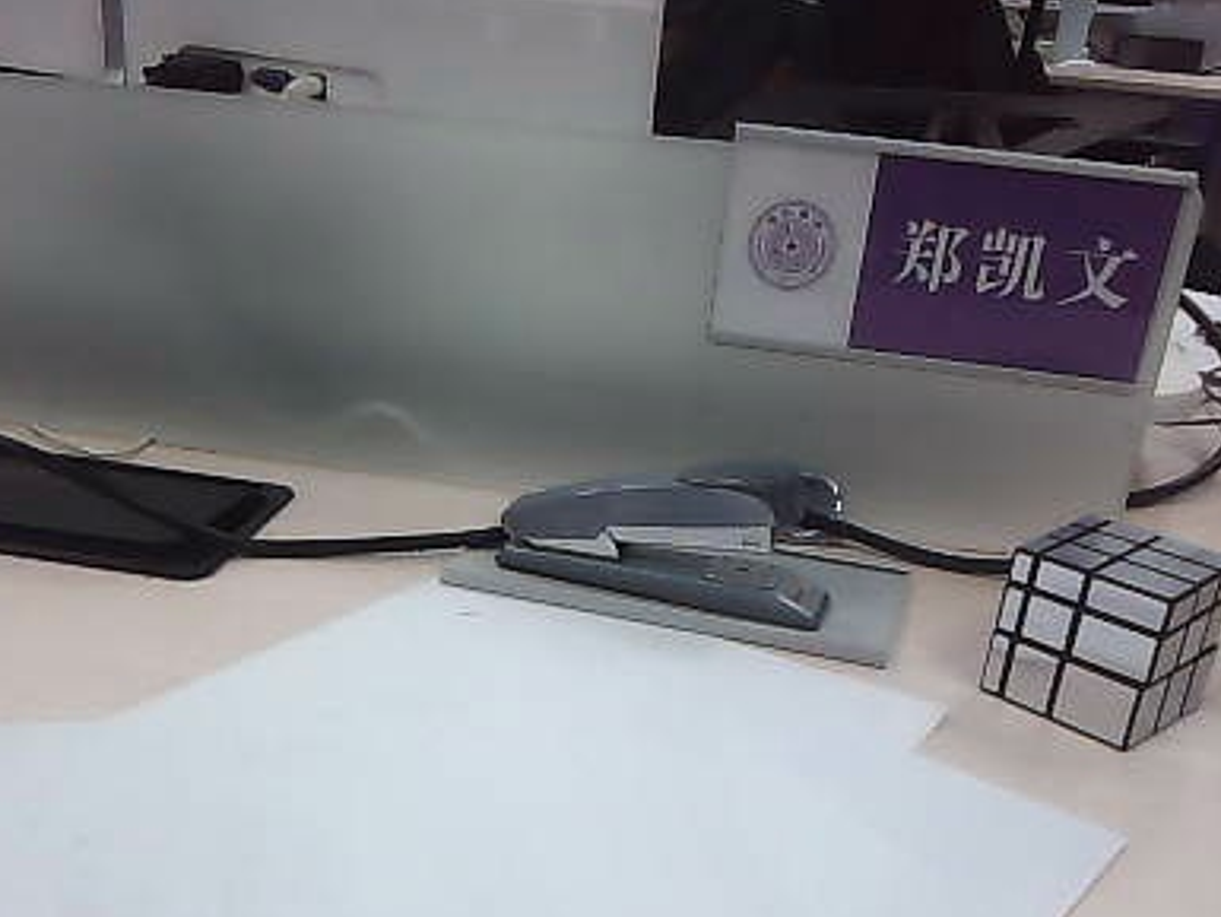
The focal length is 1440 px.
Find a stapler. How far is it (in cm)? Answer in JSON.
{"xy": [686, 540], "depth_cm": 57.2}
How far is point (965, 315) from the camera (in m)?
0.610
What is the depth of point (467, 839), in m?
0.425
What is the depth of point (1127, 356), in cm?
60.5
